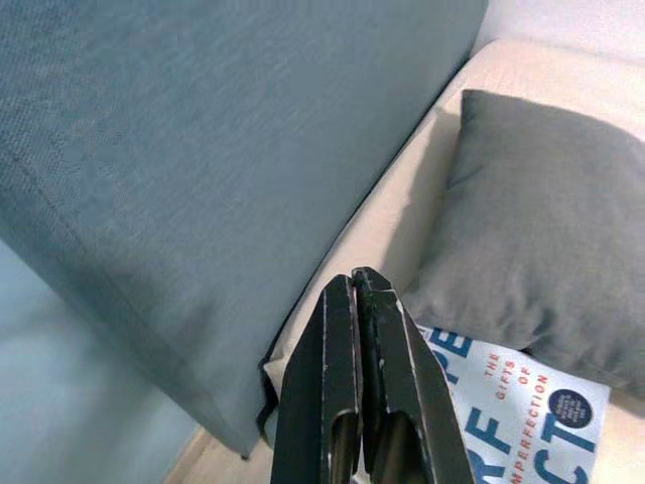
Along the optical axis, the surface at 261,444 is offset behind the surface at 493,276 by 0.38 meters.
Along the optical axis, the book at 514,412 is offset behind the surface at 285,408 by 0.31 meters.
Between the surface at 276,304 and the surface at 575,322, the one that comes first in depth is the surface at 575,322.
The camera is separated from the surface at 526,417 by 0.38 meters.
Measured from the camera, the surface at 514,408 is 0.38 meters away.
